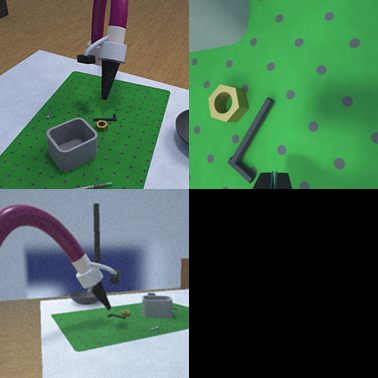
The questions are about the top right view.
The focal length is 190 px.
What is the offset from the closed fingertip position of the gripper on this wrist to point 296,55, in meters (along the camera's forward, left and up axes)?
(0.057, -0.018, 0.090)

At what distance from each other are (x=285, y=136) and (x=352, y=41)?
3.95 inches

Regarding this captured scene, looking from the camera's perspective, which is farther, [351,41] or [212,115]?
[212,115]

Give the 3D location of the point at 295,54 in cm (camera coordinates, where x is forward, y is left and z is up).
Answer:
(17.7, -1.1, 3.7)

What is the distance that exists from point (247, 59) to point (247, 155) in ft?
0.312

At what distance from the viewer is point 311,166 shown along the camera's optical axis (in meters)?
0.156

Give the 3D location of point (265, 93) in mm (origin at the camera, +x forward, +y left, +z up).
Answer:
(183, 18, 1)

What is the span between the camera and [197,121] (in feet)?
0.686

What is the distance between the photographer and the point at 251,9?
20.5 centimetres

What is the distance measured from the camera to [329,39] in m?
0.167

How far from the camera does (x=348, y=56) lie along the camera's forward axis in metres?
0.159

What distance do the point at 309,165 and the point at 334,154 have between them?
0.023 m

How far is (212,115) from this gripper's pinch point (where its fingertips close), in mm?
93

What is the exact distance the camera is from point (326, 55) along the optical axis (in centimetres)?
16.6

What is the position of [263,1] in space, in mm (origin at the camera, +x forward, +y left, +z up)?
(201, 21, 98)

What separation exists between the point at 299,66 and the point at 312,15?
0.165 ft

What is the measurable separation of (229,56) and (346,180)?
0.164m

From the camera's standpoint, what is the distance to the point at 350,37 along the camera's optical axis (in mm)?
160

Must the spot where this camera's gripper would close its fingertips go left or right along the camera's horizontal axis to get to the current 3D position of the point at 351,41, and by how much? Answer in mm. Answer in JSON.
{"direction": "right", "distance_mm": 63}

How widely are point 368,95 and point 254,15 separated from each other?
14.0 cm

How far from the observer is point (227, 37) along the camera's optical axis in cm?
19.3

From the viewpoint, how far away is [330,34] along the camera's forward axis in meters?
0.168
